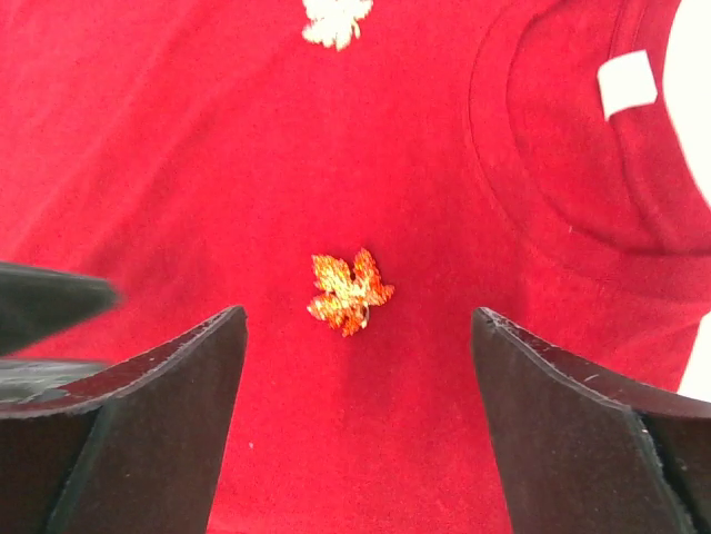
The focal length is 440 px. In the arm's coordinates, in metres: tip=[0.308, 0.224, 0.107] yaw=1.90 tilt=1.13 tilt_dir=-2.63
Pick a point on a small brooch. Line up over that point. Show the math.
Small brooch: pixel (349, 295)
Spot straight below the gripper: (414, 333)
Error right in the picture ≈ -0.034 m
Error up in the picture ≈ 0.020 m
Picture right, in the arm's axes = (cos(yaw), sin(yaw)) = (cos(1.90), sin(1.90)) = (-0.323, 0.946)
Picture up, in the arm's axes = (-sin(yaw), cos(yaw)) = (-0.946, -0.323)
Move = error right × picture right + error up × picture up = -0.034 × (-0.323, 0.946) + 0.020 × (-0.946, -0.323) = (-0.008, -0.039) m
New position = tip + move = (0.308, 0.224) + (-0.008, -0.039) = (0.300, 0.185) m
Distance to move = √((-0.008)² + (-0.039)²) = 0.040 m
Already lined up (within 0.02 m)? 0.040 ≥ 0.02, so no
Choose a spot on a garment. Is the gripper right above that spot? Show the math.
Garment: pixel (191, 149)
Spot straight below the gripper: (414, 333)
Error right in the picture ≈ -0.149 m
Error up in the picture ≈ 0.125 m
Picture right, in the arm's axes = (cos(yaw), sin(yaw)) = (cos(1.90), sin(1.90)) = (-0.323, 0.946)
Picture up, in the arm's axes = (-sin(yaw), cos(yaw)) = (-0.946, -0.323)
Move = error right × picture right + error up × picture up = -0.149 × (-0.323, 0.946) + 0.125 × (-0.946, -0.323) = (-0.070, -0.181) m
New position = tip + move = (0.308, 0.224) + (-0.070, -0.181) = (0.238, 0.043) m
Distance to move = √((-0.070)² + (-0.181)²) = 0.194 m
Lined up (within 0.02 m)? 0.194 ≥ 0.02, so no
